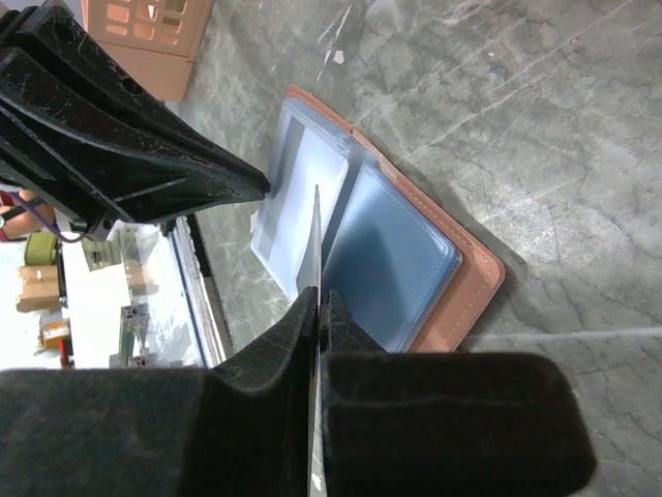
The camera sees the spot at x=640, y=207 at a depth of 0.100 m.
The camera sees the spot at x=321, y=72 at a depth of 0.212 m.
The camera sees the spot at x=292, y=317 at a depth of 0.112 m.
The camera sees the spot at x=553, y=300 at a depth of 0.119 m.
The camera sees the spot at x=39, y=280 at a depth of 2.697 m.
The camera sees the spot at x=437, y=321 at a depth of 0.146 m.
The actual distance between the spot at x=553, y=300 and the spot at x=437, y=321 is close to 0.040 m.
